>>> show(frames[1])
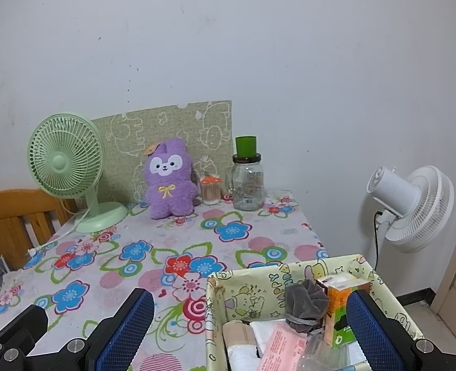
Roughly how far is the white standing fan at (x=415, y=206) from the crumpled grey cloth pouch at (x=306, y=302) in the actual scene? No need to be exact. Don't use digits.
fifty-eight centimetres
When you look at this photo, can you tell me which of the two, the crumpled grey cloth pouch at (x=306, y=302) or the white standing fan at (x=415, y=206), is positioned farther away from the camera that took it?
the white standing fan
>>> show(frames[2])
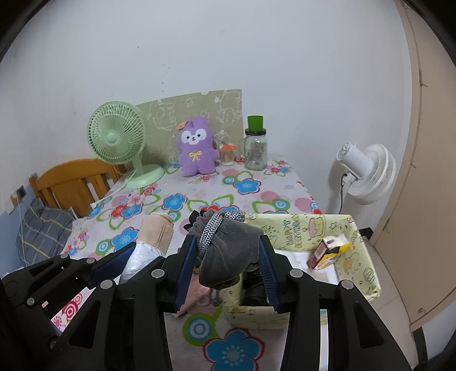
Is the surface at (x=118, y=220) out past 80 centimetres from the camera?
no
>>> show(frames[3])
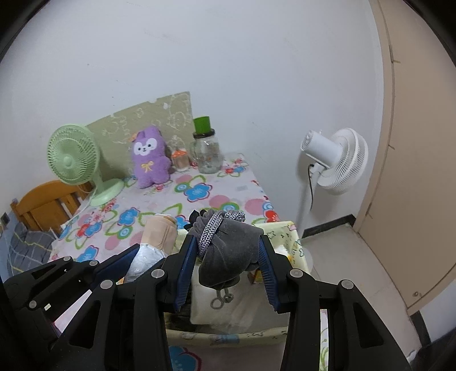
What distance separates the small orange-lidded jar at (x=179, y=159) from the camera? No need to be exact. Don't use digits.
sixty centimetres
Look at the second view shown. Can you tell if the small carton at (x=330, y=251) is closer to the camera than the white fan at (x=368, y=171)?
yes
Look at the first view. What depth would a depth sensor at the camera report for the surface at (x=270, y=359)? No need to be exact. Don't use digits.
twenty centimetres
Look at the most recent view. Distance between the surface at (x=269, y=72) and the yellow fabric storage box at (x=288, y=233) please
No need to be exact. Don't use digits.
sixty-two centimetres
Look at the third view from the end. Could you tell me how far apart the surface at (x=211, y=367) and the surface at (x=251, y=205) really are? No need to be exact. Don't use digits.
fifty centimetres
